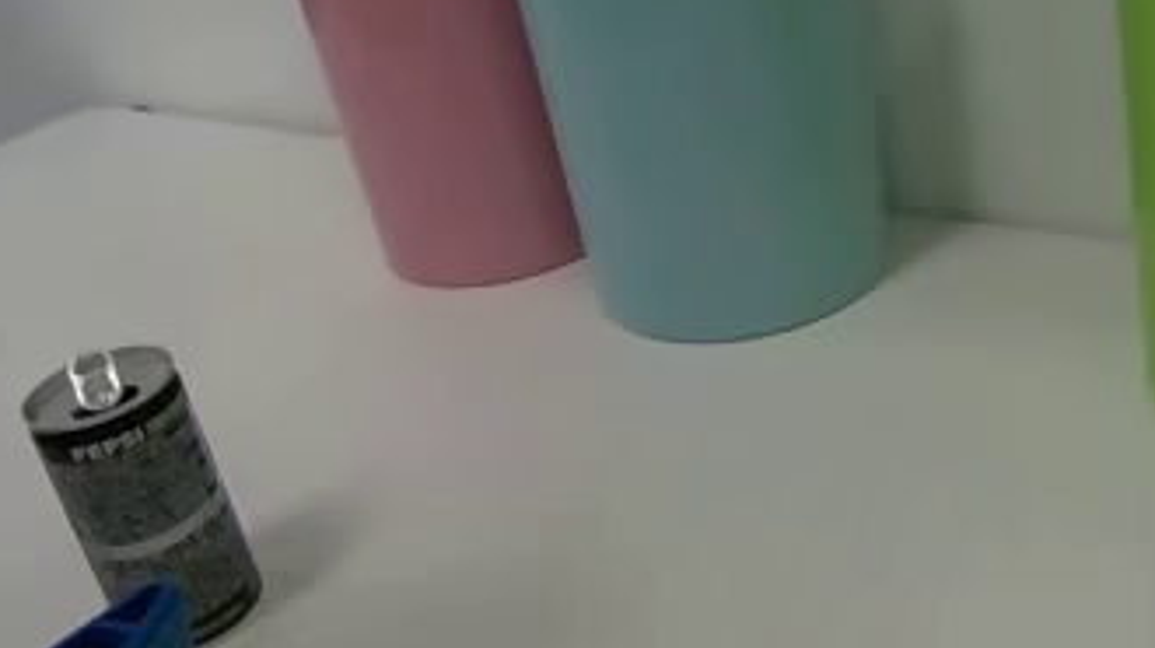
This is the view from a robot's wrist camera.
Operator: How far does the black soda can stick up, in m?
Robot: 0.103 m.
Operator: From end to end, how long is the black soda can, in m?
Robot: 0.110 m.
